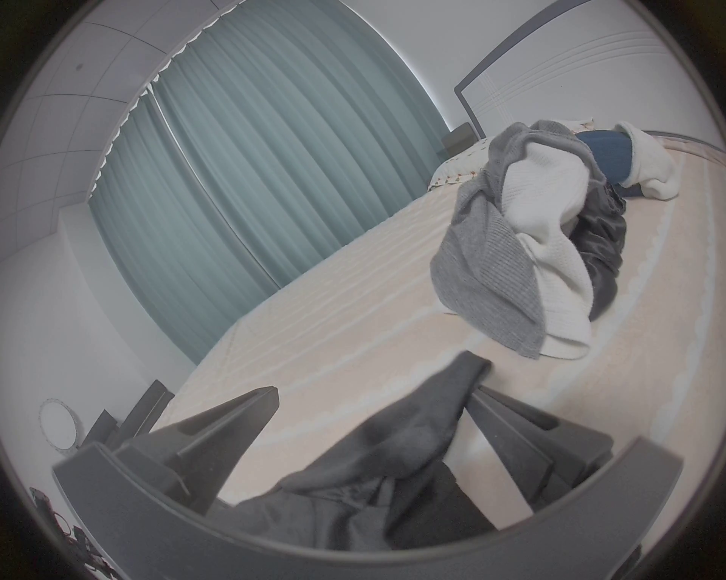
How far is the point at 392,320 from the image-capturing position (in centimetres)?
25.5

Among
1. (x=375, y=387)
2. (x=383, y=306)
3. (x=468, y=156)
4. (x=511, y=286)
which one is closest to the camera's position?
(x=511, y=286)

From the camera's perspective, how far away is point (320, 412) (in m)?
0.19

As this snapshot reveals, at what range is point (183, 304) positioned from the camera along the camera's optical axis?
1510 mm

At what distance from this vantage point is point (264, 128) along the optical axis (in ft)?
3.31

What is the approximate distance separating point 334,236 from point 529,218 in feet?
4.36

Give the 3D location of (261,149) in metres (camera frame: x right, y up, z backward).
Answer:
(-0.691, 0.971, -1.072)

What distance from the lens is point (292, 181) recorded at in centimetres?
118.7

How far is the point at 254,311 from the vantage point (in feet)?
3.58

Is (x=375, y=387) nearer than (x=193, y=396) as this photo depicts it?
Yes

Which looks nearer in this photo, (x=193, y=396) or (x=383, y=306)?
(x=383, y=306)

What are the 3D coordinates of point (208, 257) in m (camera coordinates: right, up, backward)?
(-1.272, 0.274, -1.352)

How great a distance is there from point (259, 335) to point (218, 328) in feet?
4.93

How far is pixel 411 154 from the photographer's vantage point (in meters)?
1.18

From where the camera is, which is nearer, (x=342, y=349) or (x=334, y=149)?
(x=342, y=349)

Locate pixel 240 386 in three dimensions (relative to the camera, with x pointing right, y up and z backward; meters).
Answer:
(-0.261, -0.204, -0.354)

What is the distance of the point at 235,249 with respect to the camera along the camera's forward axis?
52.84 inches

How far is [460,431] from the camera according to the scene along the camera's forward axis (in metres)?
0.10

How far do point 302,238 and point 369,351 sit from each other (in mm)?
1285

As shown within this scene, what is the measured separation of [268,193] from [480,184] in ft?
4.64

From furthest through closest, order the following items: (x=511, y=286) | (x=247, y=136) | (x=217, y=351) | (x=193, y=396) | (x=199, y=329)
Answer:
(x=199, y=329) → (x=247, y=136) → (x=217, y=351) → (x=193, y=396) → (x=511, y=286)

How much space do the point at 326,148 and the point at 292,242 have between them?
0.69m

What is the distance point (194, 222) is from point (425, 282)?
180.3 cm
